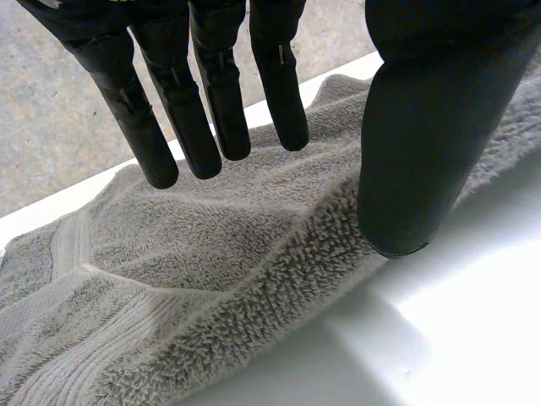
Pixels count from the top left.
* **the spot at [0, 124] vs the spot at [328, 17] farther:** spot at [328, 17]
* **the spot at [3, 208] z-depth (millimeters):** 586
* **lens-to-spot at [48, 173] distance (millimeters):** 598
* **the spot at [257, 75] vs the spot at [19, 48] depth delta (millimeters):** 170
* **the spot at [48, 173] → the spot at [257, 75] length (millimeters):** 446
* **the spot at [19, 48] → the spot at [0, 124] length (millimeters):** 129
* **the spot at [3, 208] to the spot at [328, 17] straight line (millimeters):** 749
